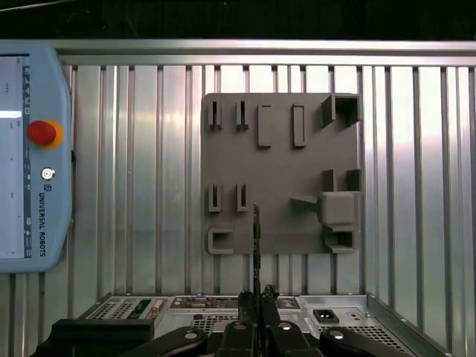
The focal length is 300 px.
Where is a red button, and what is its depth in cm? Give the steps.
Position in the image: (40, 132)
Edges: (41, 120), (41, 144)
Size in the image = 144 - 120 = 24 px
Real size ≈ 2.8 cm
Distance from the camera = focal length × real size / size in the image = 300 × 2.8 / 24 = 35.0 cm
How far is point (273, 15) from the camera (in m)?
1.213
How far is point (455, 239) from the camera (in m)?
0.400
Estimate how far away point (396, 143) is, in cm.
40.5
